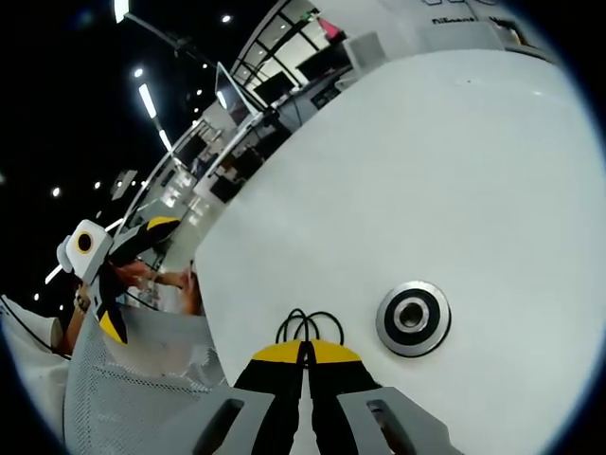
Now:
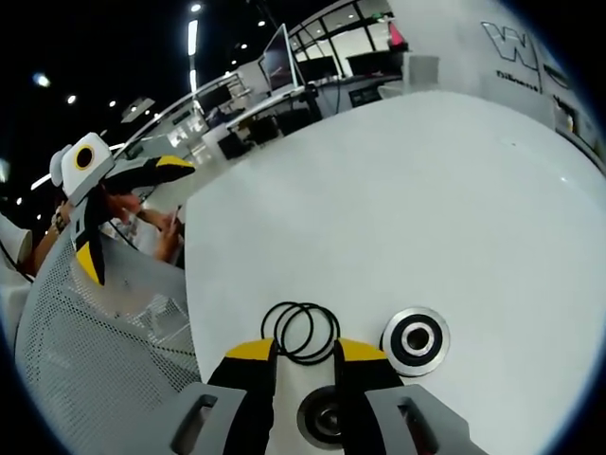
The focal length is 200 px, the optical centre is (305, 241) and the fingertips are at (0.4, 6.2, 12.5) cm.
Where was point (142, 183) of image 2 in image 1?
[142, 249]
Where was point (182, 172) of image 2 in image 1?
[170, 228]
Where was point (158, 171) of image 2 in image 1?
[150, 233]
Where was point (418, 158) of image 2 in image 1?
[383, 136]
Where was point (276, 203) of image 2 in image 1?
[269, 227]
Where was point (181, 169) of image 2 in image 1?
[168, 225]
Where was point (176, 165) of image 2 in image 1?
[163, 223]
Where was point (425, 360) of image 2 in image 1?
[424, 336]
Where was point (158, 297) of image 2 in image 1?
[197, 348]
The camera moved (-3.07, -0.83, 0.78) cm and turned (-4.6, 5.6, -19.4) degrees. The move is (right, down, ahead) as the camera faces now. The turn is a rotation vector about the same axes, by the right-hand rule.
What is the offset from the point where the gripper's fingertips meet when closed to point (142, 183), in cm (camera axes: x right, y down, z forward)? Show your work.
Match in image 1: (142, 249)
Lens distortion: significant, but it mostly cancels in the depth
Corrected for the turn = (142, 249) rotated by (4.6, -5.6, 19.4) degrees = (115, 169)
Disparity in x = 115 - 142 = -27 px
Pixels from centre = 115 - 305 = -190 px
Depth = (focal length * move right - pixels from centre * move ahead) / disparity = (200 * (-3.07) - (-190) * 0.78) / (-27) = (-614 - (-148.2)) / (-27) = -465.8 / (-27) = 17.3 cm
Right of the camera ~ -19.6 cm
Down from the camera ~ -6.9 cm
From the fingertips = (right, down, depth) - fingertips = (-19.6, -6.9, 17.3) - (0.4, 6.2, 12.5) = (-20.0, -13.1, 4.8) cm
Would the fingertips close on that exact spot? no
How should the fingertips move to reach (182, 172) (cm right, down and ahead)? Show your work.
Match in image 1: (170, 228)
Lens distortion: significant, but it mostly cancels in the depth
Corrected for the turn = (170, 228) rotated by (4.6, -5.6, 19.4) degrees = (153, 159)
Disparity in x = 153 - 182 = -29 px
Pixels from centre = 153 - 305 = -152 px
Depth = (focal length * move right - pixels from centre * move ahead) / disparity = (200 * (-3.07) - (-152) * 0.78) / (-29) = (-614 - (-118.56)) / (-29) = -495.44 / (-29) = 17.1 cm
Right of the camera ~ -12.9 cm
Down from the camera ~ -7.1 cm
From the fingertips = (right, down, depth) - fingertips = (-12.9, -7.1, 17.1) - (0.4, 6.2, 12.5) = (-13.3, -13.3, 4.6) cm
Would the fingertips close on that exact spot? no
